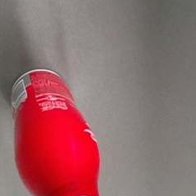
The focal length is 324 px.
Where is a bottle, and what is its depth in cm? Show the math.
Pixel: (54, 145)
Endpoints: (25, 185), (100, 160)
Apparent span = √((100 − 25)² + (185 − 160)²) = 79 px
Actual span ≈ 4.5 cm
Depth = focal length × actual span ÷ apparent span = 324 × 4.5 ÷ 79 = 18.5 cm
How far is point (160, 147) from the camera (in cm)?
36.1
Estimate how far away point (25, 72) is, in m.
0.29
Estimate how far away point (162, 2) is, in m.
0.30
